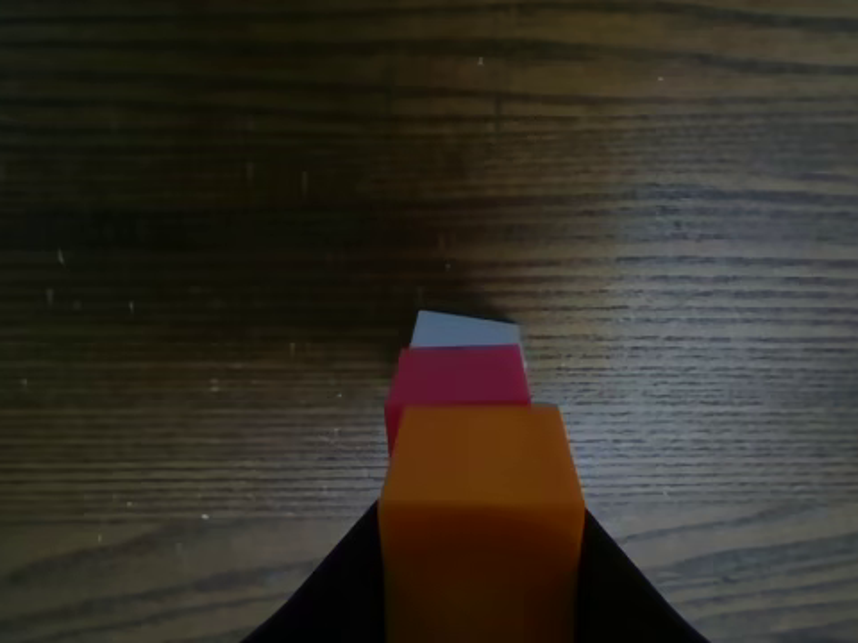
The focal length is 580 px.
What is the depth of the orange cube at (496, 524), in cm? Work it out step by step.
Actual size ≈ 2.8 cm
Edges: (379, 524), (583, 524)
Size in the image = 583 − 379 = 204 px
Depth = focal length × actual size / size in the image = 580 × 2.8 / 204 = 8.0 cm
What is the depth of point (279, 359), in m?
0.151
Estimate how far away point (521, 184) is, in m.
0.139
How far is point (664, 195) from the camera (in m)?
0.141
